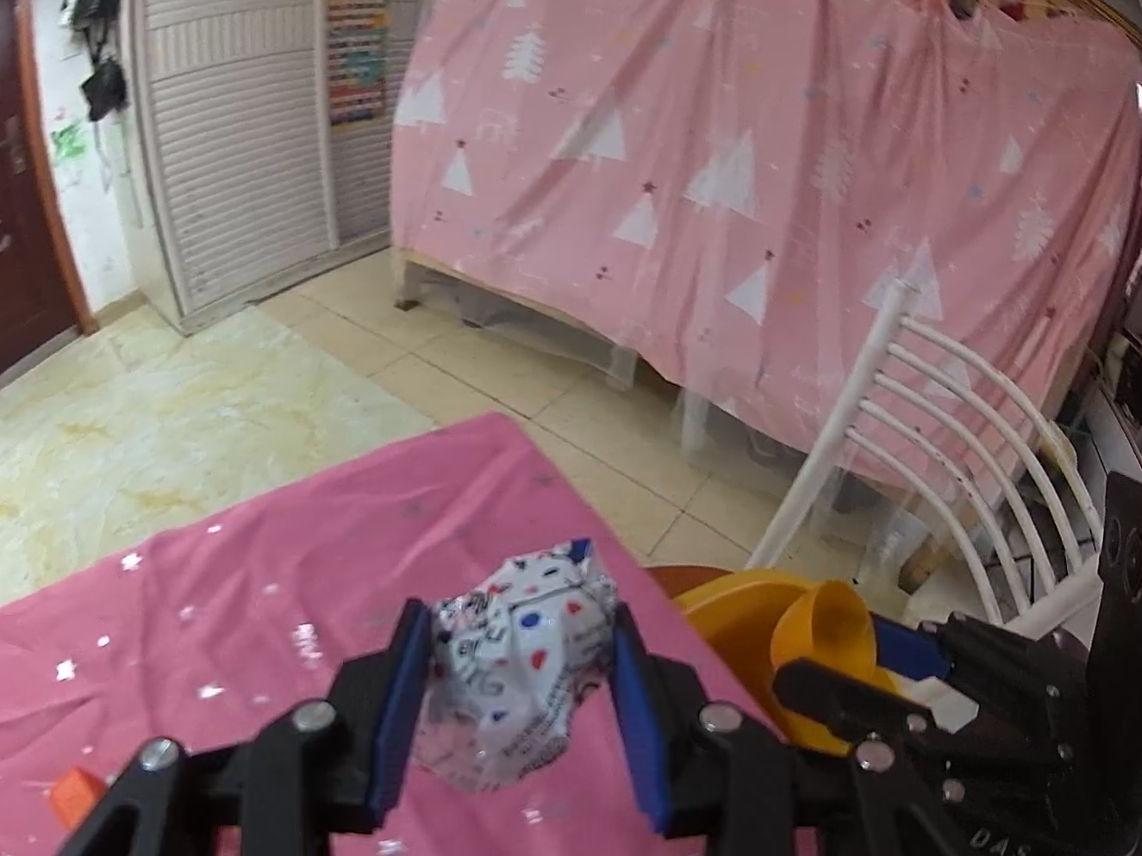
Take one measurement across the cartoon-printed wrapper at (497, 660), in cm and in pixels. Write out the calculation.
Physical size: about 3.6 cm
Opposite edges: (434, 651), (602, 677)
Size in pixels = sqrt((602 - 434)^2 + (677 - 651)^2) = 170 px
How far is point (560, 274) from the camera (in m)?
1.404
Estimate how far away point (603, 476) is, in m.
1.386
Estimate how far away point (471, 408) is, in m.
1.534
